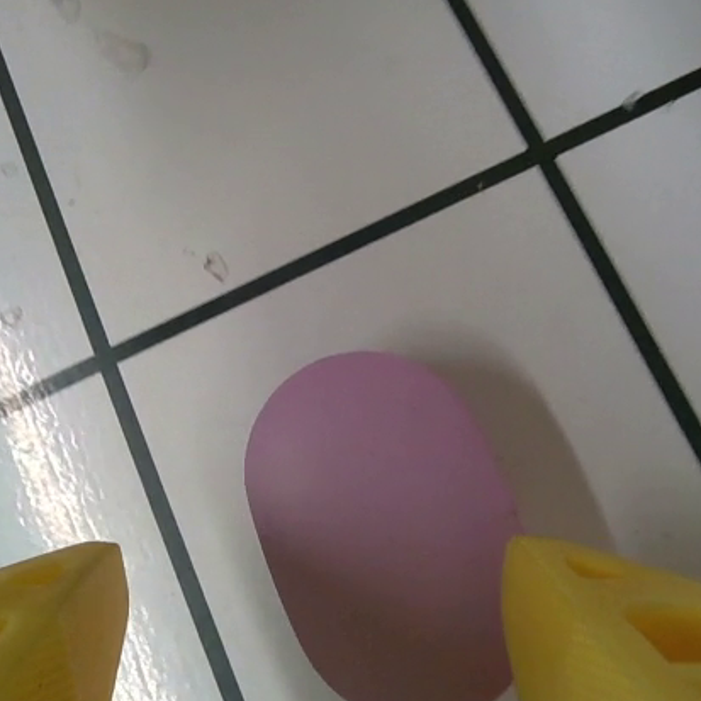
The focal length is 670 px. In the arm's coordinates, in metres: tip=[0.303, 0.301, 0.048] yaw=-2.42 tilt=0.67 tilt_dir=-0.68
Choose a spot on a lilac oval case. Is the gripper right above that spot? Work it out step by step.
Lilac oval case: pixel (386, 559)
Going straight down, the gripper lands at: (325, 561)
Gap right in the picture ≈ 0.009 m
Gap up in the picture ≈ 0.000 m
Picture right, in the arm's axes = (cos(yaw), sin(yaw)) = (cos(-2.42), sin(-2.42)) = (-0.751, -0.661)
Picture up, in the arm's axes = (-sin(yaw), cos(yaw)) = (0.661, -0.751)
Move = gap right × picture right + gap up × picture up = 0.009 × (-0.751, -0.661) + 0.000 × (0.661, -0.751) = (-0.007, -0.006) m
Target = tip + move = (0.303, 0.301) + (-0.007, -0.006) = (0.296, 0.295) m
Distance to move = √((-0.007)² + (-0.006)²) = 0.009 m
Lined up (within 0.02 m)? 0.009 < 0.02, so yes
